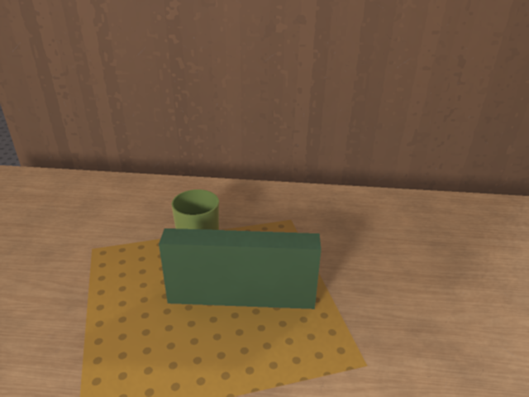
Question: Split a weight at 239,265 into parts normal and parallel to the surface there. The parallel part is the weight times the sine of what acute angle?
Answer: About 90 deg.

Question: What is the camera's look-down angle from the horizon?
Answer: About 34 deg.

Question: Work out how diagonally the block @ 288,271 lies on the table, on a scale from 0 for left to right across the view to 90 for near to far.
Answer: About 2 deg.

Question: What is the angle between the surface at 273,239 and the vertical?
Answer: About 90 deg.

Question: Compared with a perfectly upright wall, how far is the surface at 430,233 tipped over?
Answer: About 90 deg.

